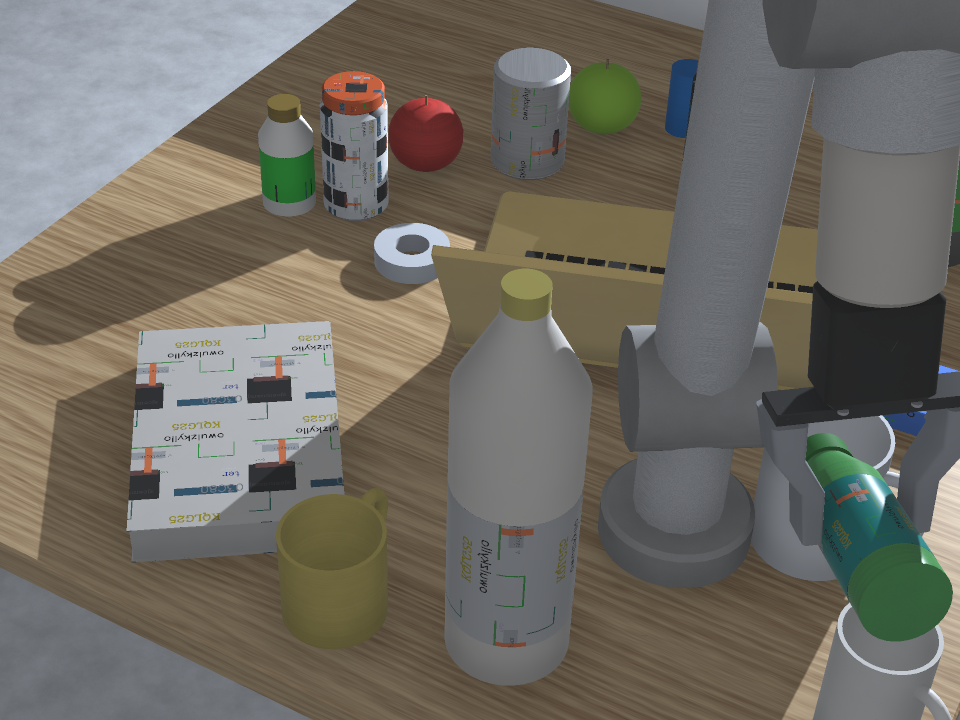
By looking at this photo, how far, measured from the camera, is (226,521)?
3.838 ft

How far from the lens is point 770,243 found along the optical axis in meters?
0.996

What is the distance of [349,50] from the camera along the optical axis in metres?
1.777

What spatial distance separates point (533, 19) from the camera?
184.4 centimetres

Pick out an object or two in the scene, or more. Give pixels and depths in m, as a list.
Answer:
- jar (354, 145): 1.464 m
- book (229, 437): 1.239 m

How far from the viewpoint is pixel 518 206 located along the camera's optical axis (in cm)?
153.0

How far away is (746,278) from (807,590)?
28.8 cm

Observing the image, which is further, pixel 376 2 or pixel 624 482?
pixel 376 2

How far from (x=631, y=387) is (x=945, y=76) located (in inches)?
19.86

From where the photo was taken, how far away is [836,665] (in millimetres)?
1021

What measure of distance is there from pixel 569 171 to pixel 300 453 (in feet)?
1.664

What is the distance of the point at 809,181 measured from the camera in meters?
1.599

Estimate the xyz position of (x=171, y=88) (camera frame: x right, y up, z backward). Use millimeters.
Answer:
(-562, 495, -2937)

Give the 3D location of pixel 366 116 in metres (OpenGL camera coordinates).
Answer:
(-0.102, 0.219, -1.452)

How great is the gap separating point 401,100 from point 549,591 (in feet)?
2.567

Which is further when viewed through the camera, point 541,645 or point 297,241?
point 297,241

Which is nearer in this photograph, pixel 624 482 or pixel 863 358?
pixel 863 358

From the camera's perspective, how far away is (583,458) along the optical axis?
3.296 ft
